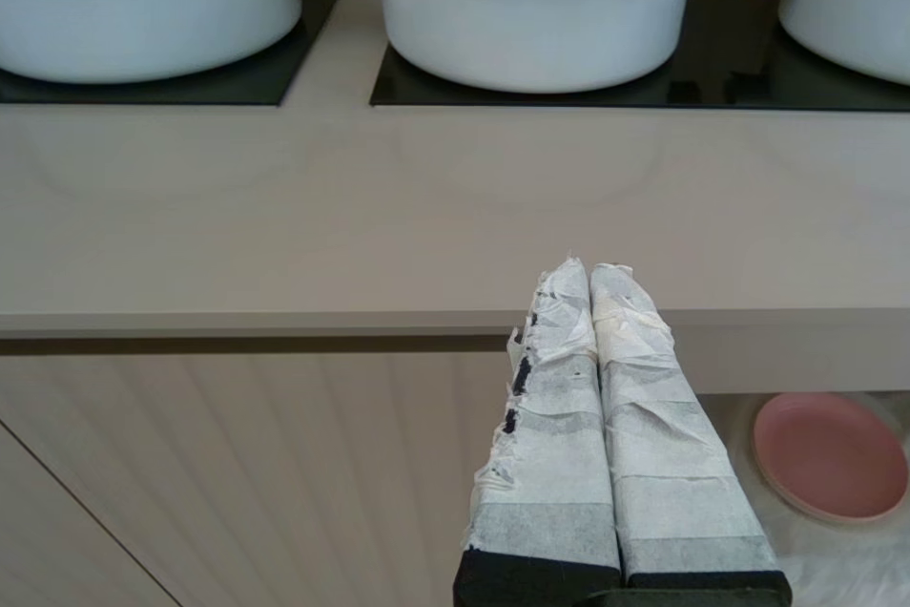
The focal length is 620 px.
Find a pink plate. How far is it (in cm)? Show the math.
Pixel: (829, 454)
Edge pixels: (756, 458), (905, 458)
Size in pixels = 905 − 756 = 149 px
Real size ≈ 19.0 cm
Distance from the camera = focal length × real size / size in pixels = 620 × 19.0 / 149 = 79.1 cm
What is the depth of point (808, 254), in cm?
44.5
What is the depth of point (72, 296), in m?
0.391
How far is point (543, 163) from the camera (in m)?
0.519
